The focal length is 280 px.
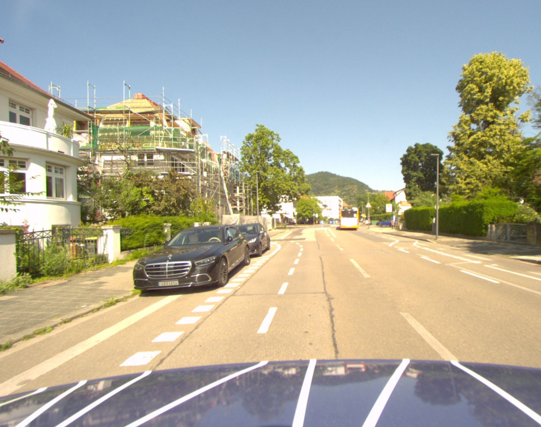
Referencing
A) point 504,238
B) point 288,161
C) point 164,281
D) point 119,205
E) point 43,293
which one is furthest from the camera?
point 288,161

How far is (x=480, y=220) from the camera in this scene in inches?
599

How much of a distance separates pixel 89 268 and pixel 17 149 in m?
7.83

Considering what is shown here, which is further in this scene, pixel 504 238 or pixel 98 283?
pixel 504 238

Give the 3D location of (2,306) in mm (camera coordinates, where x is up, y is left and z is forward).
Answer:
(-1913, 5334, 6519)

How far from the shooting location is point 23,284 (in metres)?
7.47

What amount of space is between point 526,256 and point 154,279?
13632 millimetres

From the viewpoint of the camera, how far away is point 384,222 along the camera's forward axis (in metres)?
53.7

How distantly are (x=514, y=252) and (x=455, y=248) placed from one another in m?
2.73

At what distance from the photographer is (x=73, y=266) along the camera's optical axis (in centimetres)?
940

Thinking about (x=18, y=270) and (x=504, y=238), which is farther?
(x=504, y=238)

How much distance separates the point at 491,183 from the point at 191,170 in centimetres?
2925

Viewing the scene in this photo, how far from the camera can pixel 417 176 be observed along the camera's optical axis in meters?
37.4

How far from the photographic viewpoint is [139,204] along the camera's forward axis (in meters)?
21.2

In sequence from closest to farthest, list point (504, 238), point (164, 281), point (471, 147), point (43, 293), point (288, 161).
point (164, 281)
point (43, 293)
point (504, 238)
point (471, 147)
point (288, 161)

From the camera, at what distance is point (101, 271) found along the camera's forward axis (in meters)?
10.1

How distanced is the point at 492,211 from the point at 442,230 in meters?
6.14

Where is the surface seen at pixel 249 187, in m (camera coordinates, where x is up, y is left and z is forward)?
(4.47, 3.13, 49.52)

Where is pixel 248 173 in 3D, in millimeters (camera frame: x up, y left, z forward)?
(7295, 3536, 52776)

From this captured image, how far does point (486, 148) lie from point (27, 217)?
35.7 metres

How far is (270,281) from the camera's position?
7610mm

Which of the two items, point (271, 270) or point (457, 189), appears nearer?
point (271, 270)

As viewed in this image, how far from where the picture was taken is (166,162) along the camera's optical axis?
1069 inches
